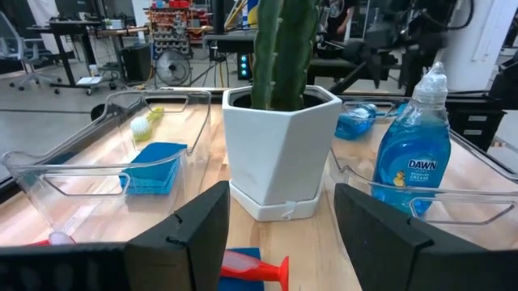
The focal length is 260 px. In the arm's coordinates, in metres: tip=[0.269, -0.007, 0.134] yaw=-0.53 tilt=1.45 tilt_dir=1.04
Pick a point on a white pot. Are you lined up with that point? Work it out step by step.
White pot: at (278, 145)
Spot straight below the gripper: below the picture
Gap right in the picture ≈ 0.007 m
Gap up in the picture ≈ 0.156 m
Picture right, in the arm's axes = (cos(yaw), sin(yaw)) = (cos(-0.53), sin(-0.53)) = (0.863, -0.506)
Picture up, in the arm's axes = (-sin(yaw), cos(yaw)) = (0.506, 0.863)
Move = gap right × picture right + gap up × picture up = 0.007 × (0.863, -0.506) + 0.156 × (0.506, 0.863) = (0.085, 0.131) m
Target = tip + move = (0.269, -0.007) + (0.085, 0.131) = (0.354, 0.124) m
Length of the move = √(0.085² + 0.131²) = 0.156 m
Lined up (within 0.02 m)? 0.156 ≥ 0.02, so no
